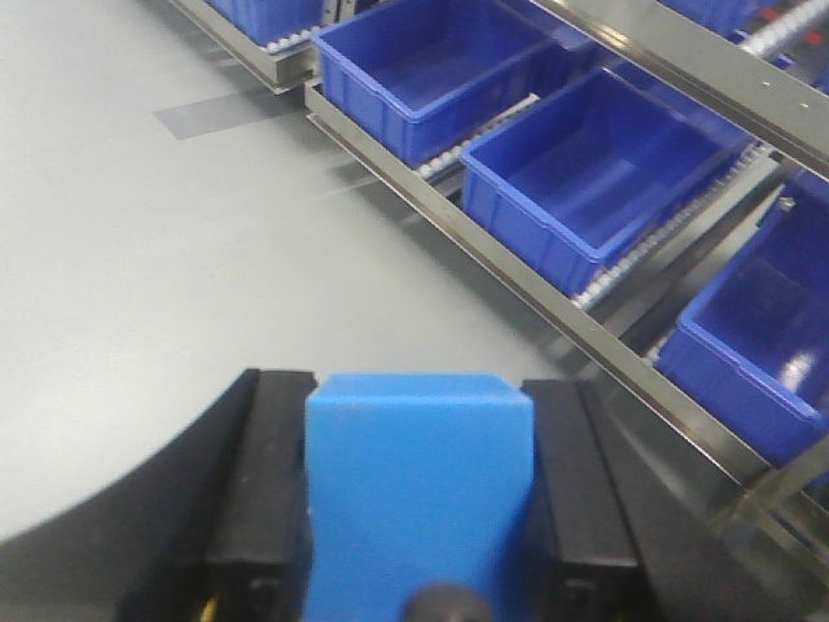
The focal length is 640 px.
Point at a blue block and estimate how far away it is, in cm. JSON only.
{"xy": [419, 460], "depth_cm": 9.8}
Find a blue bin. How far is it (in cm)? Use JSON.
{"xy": [591, 169], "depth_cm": 188.3}
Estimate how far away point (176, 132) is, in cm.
161.9
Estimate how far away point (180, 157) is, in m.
1.554
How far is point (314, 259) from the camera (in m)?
1.466
